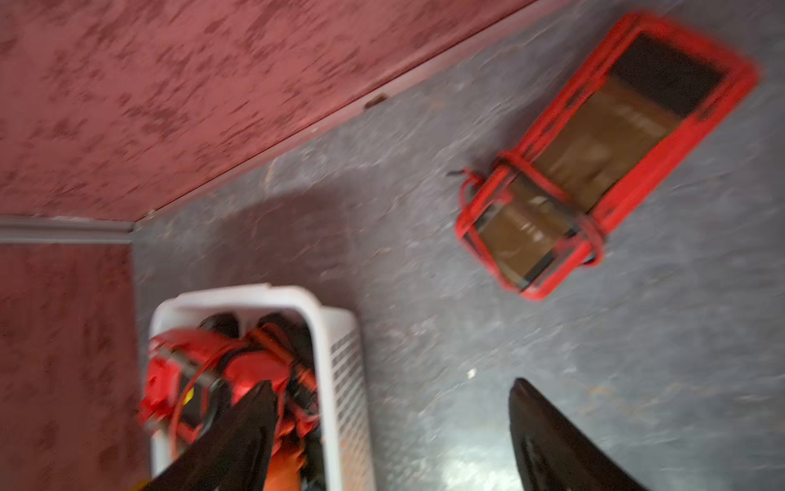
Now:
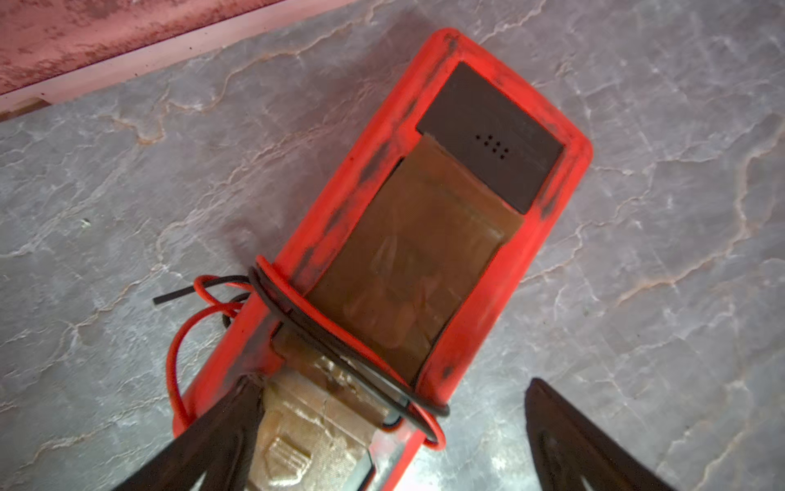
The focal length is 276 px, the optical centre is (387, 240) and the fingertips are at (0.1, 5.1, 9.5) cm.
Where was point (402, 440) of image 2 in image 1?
[575, 245]
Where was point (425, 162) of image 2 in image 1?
[611, 92]
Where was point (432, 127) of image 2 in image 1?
[618, 71]
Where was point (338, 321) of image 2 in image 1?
[545, 176]
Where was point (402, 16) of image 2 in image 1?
[600, 7]
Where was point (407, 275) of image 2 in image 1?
[593, 153]
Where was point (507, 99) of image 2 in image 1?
[677, 49]
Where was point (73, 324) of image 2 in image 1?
[394, 196]
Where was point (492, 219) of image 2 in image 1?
[658, 122]
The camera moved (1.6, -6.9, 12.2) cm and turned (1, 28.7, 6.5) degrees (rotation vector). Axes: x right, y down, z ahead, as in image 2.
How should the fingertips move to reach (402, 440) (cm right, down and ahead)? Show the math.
Match in image 1: (575, 245)
Lens distortion: small
With the camera's turn undone = (575, 245) rotated by (-1, -28.7, -6.5) degrees = (414, 238)
Shift in y = 238 − 440 = -202 px
Pixels from centre = 238 − 240 = -2 px
Depth = (focal length × move down − pixels from centre × move ahead) / shift = (276 × (-6.9) − (-2) × 12.2) / (-202) = (-1904.4 − (-24.4)) / (-202) = -1880 / (-202) = 9.3 cm
Right of the camera ≈ 0.5 cm
Down from the camera ≈ 6.3 cm
From the fingertips = (right, down, depth) − fingertips = (0.5, 6.3, 9.3) − (0.1, 5.1, 9.5) = (0.4, 1.2, -0.2) cm
Between the fingers? yes
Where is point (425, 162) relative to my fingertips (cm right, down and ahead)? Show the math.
Match in image 1: (611, 92)
Lens distortion: small, but non-square pixels can throw off triangulation
Depth by eye ≈ 10.1 cm
Right of the camera ≈ 1.4 cm
Down from the camera ≈ -2.7 cm
From the fingertips = (right, down, depth) − fingertips = (1.4, -2.7, 10.1) − (0.1, 5.1, 9.5) = (1.3, -7.8, 0.6) cm
Between the fingers? no
